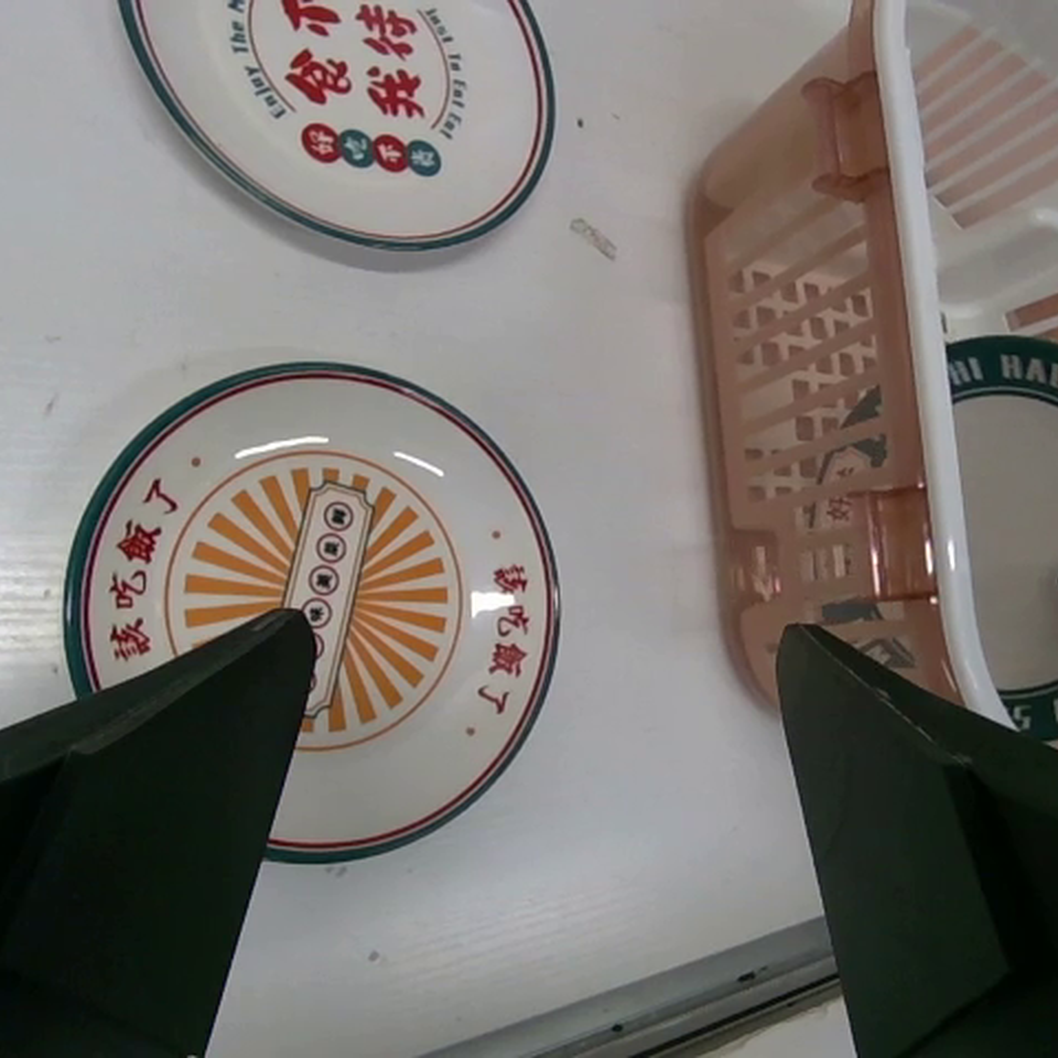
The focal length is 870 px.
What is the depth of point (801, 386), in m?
0.41
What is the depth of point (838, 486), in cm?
38.5
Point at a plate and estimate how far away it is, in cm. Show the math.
Position in the image: (322, 490)
Edges: (137, 439), (509, 757)
Apparent span = √((509 − 137)² + (757 − 439)²) = 489 px
Actual span ≈ 19.5 cm
Depth = focal length × actual span / apparent span = 870 × 19.5 / 489 = 34.7 cm
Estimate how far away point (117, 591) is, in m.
0.31
